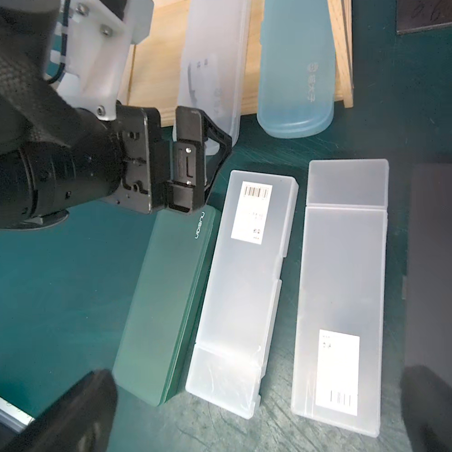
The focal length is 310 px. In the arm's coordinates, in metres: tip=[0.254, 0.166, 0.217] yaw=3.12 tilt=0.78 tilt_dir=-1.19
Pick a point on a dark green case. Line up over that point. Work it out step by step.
Dark green case: at (170, 289)
Spot straight below the gripper: (330, 337)
Error right in the picture ≈ -0.164 m
Error up in the picture ≈ 0.039 m
Picture right, in the arm's axes = (cos(yaw), sin(yaw)) = (cos(3.12), sin(3.12)) = (-1.000, 0.022)
Picture up, in the arm's axes = (-sin(yaw), cos(yaw)) = (-0.022, -1.000)
Move = error right × picture right + error up × picture up = -0.164 × (-1.000, 0.022) + 0.039 × (-0.022, -1.000) = (0.163, -0.043) m
Target = tip + move = (0.254, 0.166) + (0.163, -0.043) = (0.417, 0.123) m
Length of the move = √(0.163² + (-0.043)²) = 0.169 m
Already lined up (within 0.02 m)? 0.169 ≥ 0.02, so no
